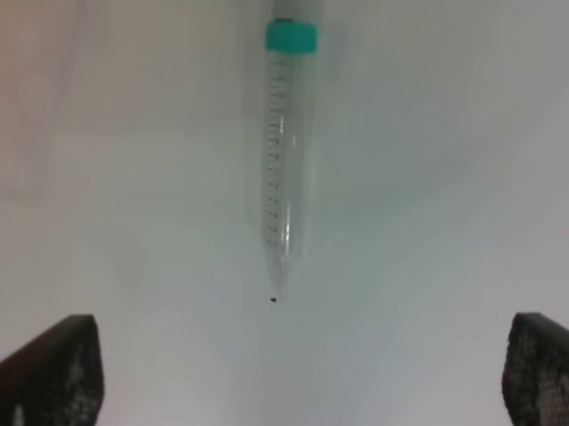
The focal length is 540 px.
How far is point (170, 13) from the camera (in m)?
0.227
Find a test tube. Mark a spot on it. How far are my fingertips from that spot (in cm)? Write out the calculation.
Where the fingertips would meet: at (297, 348), depth ≈ 12.0 cm
Test tube: at (286, 160), depth ≈ 24.0 cm
Forward = object depth - fingertip depth = 24.0 - 12.0 = 12.0 cm
Right of the fingertips ≈ -0.2 cm
Down from the fingertips ≈ -5.4 cm
Distance = √(forward² + right² + down²) = √(12.0² + (-0.2)² + (-5.4)²) = 13.2 cm
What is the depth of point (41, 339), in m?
0.103
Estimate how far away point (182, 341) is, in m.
0.258
